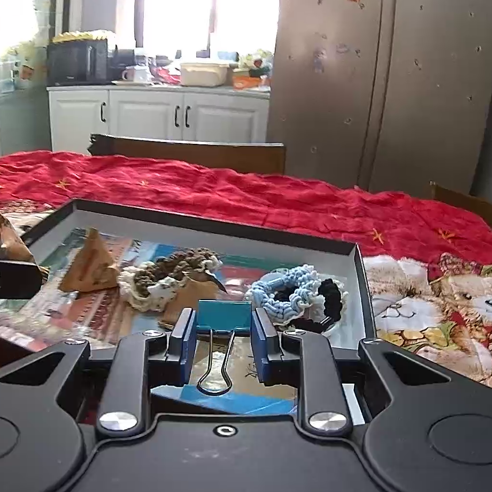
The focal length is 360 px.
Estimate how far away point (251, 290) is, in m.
0.276
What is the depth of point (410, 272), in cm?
35.5
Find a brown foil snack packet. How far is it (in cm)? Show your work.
Pixel: (92, 271)
Opposite edges: (74, 257), (117, 281)
Apparent size = sqrt((117 - 74)^2 + (281 - 257)^2) = 49 px
Real size: about 4.3 cm
Depth = focal length * real size / apparent size = 360 * 4.3 / 49 = 31.6 cm
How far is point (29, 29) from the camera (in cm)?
171.9
